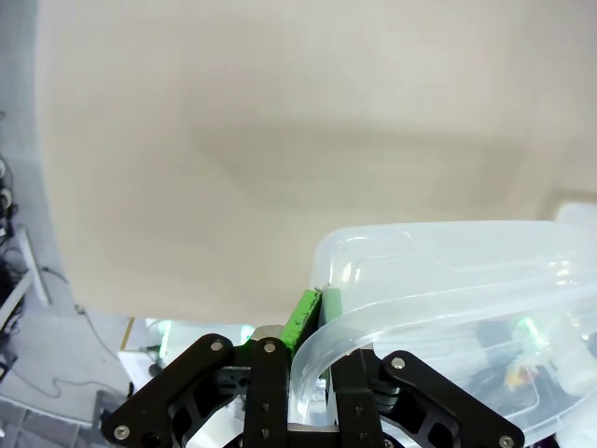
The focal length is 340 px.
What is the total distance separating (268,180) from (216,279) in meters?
0.136

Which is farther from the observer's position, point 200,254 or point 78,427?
point 78,427

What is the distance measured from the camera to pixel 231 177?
32.1cm

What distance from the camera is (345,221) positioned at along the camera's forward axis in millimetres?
356

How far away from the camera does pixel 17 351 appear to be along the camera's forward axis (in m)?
1.594

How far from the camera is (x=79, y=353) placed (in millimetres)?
1628

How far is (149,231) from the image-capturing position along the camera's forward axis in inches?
13.48

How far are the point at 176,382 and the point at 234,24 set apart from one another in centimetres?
27.4

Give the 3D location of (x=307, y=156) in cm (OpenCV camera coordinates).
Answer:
(0.8, -6.9, 31.7)

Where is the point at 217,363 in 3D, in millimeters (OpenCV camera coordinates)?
(-26, 43, 101)

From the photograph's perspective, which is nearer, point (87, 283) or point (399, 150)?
point (399, 150)

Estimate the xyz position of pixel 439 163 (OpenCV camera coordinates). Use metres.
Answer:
(0.149, -0.069, 0.331)

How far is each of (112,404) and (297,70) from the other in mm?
2481

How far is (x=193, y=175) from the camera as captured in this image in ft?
1.039

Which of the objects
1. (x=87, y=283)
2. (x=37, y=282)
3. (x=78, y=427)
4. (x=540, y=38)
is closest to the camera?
(x=540, y=38)

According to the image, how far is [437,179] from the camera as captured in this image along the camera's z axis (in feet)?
1.117

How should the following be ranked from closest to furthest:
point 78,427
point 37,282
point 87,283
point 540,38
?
point 540,38
point 87,283
point 37,282
point 78,427

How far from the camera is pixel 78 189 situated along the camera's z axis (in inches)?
12.19

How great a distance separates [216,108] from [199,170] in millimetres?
63

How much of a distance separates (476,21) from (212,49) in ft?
0.834

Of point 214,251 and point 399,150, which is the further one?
point 214,251

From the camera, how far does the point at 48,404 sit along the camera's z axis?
1.919 m

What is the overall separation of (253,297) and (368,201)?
0.177 m
